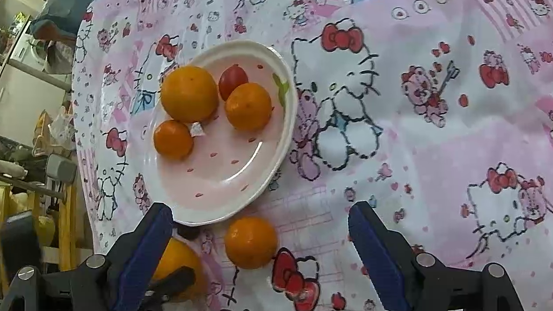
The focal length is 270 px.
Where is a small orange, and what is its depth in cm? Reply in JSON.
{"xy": [249, 242], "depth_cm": 18.9}
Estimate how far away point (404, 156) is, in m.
0.174
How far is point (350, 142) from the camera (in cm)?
19.9
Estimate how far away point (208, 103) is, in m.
0.278
